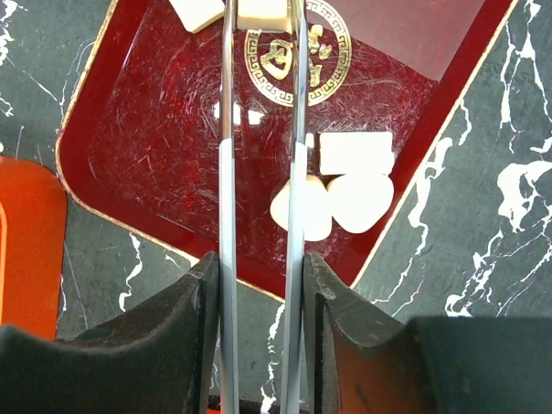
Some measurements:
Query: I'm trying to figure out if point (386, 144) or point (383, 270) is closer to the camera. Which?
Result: Point (386, 144).
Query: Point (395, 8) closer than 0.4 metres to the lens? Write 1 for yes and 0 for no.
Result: 1
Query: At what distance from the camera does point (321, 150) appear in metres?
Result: 0.200 metres.
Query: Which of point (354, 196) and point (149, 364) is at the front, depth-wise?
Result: Point (149, 364).
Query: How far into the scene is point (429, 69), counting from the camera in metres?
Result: 0.208 metres.
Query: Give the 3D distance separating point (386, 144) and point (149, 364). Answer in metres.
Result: 0.163 metres.
